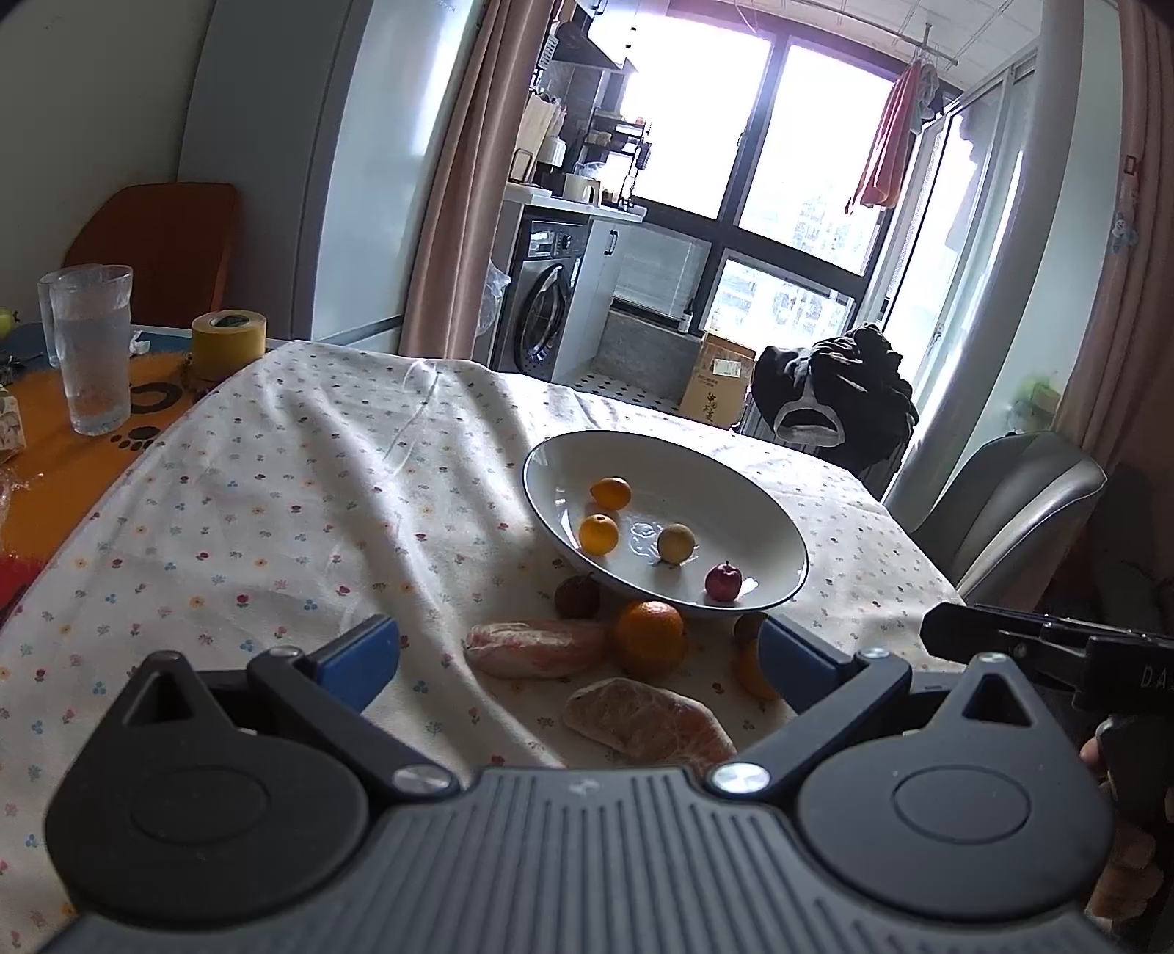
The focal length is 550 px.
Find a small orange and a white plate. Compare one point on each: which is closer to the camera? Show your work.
Small orange: at (596, 531), depth ≈ 34.0 cm
White plate: at (735, 521), depth ≈ 41.3 cm
Depths: 34.0 < 41.3
Closer: small orange
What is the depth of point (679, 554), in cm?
35.6
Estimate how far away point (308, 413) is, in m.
0.402
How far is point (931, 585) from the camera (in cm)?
44.3
